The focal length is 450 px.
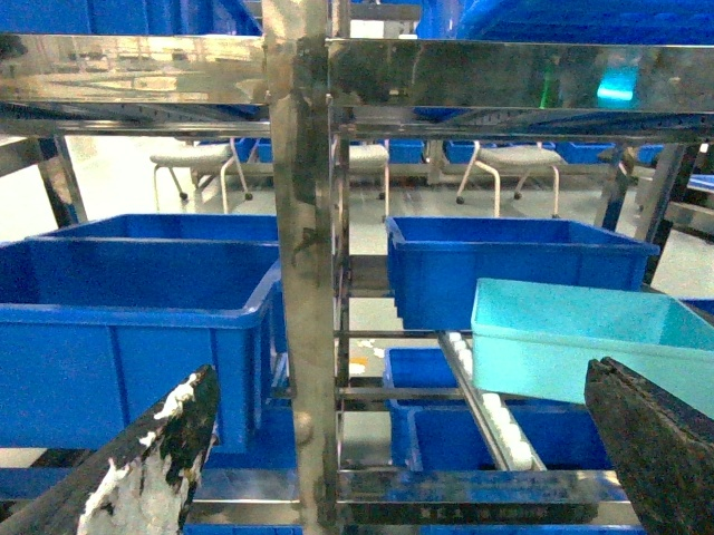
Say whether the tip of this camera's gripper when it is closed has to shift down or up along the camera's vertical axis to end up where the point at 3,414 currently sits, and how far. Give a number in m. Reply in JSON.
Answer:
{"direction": "down", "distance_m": 0.125}

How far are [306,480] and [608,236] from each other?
830 millimetres

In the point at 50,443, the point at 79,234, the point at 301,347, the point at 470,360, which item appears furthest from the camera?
the point at 79,234

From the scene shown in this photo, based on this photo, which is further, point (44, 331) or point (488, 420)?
point (488, 420)

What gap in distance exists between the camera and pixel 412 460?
85.3cm

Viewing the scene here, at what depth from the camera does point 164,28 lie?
50.7 centimetres

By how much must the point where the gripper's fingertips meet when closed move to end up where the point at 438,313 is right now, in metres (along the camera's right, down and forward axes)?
(0.127, 0.048, 0.757)

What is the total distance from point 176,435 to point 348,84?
0.238 m

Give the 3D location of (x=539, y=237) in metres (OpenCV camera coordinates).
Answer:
(0.437, -0.098, 1.142)

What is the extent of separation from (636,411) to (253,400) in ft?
1.527

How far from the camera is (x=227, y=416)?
1.584 ft

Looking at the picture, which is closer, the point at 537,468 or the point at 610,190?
the point at 537,468

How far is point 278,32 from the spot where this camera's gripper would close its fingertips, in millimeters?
233

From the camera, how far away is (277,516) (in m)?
0.455

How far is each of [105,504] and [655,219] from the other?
1233 millimetres

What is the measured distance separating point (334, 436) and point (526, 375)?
12.63 inches

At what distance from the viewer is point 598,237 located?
39.53 inches

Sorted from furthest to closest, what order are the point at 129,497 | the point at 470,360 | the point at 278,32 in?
the point at 470,360 → the point at 278,32 → the point at 129,497

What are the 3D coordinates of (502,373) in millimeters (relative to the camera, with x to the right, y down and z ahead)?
(186, 134, 618)

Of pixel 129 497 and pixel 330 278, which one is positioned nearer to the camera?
pixel 129 497

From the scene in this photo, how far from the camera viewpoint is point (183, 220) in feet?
3.688

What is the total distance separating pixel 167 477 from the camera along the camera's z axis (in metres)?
0.078

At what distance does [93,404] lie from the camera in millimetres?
472

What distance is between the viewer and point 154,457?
74 millimetres

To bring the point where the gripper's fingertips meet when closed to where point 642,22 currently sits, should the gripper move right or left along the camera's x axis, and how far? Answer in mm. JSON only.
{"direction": "right", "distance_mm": 162}

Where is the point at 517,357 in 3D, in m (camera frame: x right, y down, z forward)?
(0.201, 0.109, 0.604)

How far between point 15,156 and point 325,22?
108.6 centimetres
